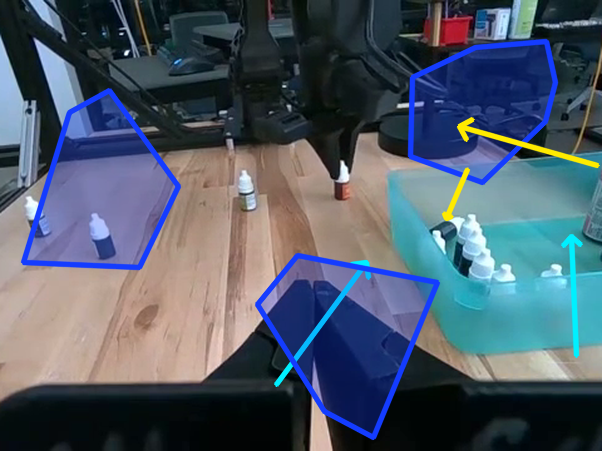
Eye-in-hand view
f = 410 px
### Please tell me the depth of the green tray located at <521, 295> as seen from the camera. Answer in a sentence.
Seen from the camera, the green tray located at <521, 295> lies at a depth of 26.0 cm.

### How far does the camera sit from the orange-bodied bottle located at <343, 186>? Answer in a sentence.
The orange-bodied bottle located at <343, 186> is at a depth of 50.1 cm.

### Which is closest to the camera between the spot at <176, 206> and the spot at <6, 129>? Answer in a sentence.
Between the spot at <176, 206> and the spot at <6, 129>, the one that comes first in depth is the spot at <176, 206>.

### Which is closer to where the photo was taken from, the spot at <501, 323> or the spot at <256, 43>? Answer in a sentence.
In the depth comparison of the spot at <501, 323> and the spot at <256, 43>, the closer one is the spot at <501, 323>.

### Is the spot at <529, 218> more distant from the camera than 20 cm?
Yes

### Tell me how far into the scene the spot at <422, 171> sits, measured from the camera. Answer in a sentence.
Along the camera's viewing axis, the spot at <422, 171> is 40.9 cm out.

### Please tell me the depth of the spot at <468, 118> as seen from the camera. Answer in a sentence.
The depth of the spot at <468, 118> is 70.5 cm.

